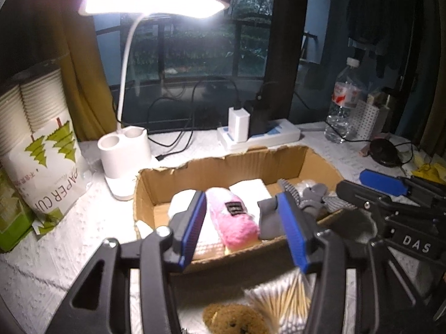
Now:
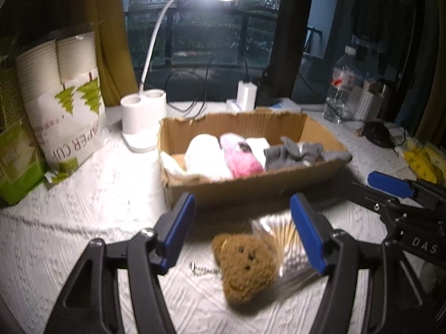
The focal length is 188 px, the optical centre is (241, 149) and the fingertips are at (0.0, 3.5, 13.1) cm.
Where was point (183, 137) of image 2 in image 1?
[165, 186]
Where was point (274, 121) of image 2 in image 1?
[270, 160]
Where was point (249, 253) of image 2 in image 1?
[241, 327]
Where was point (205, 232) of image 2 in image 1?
[196, 297]
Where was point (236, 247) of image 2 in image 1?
[227, 321]
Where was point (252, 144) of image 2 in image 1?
[244, 192]
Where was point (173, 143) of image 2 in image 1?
[155, 194]
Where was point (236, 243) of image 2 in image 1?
[227, 316]
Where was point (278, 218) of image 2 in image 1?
[273, 286]
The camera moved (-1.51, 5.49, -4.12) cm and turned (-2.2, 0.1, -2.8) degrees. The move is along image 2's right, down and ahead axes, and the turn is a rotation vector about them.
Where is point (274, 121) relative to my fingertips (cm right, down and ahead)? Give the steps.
Same point in image 1: (270, 160)
Lens distortion: small
With the camera's turn undone = (270, 160) rotated by (2.2, -0.1, 2.8) degrees = (269, 154)
Shift in y = 154 − 121 = 33 px
Pixels from centre = 154 − 149 = 5 px
Depth = (focal length × move down − pixels from centre × move ahead) / shift = (188 × 5.49 − 5 × (-4.12)) / 33 = (1032.12 − (-20.6)) / 33 = 1052.72 / 33 = 31.9 cm
Right of the camera = (x − centre x) × depth / focal length = (274 − 241) × 31.9 / 188 = 5.6 cm
Down from the camera = (y − centre y) × depth / focal length = (121 − 149) × 31.9 / 188 = -4.8 cm
From the fingertips = (right, down, depth) − fingertips = (5.6, -4.8, 31.9) − (0.0, 3.5, 13.1) = (5.6, -8.3, 18.8) cm
Would the fingertips close on that exact spot? no
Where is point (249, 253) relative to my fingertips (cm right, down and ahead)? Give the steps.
Same point in image 1: (241, 327)
Lens distortion: too large to triangulate
Estimated depth ≈ 15.5 cm
Right of the camera ≈ 0.8 cm
Down from the camera ≈ 9.6 cm
From the fingertips = (right, down, depth) − fingertips = (0.8, 9.6, 15.5) − (0.0, 3.5, 13.1) = (0.8, 6.1, 2.4) cm
Would the fingertips close on that exact spot? no
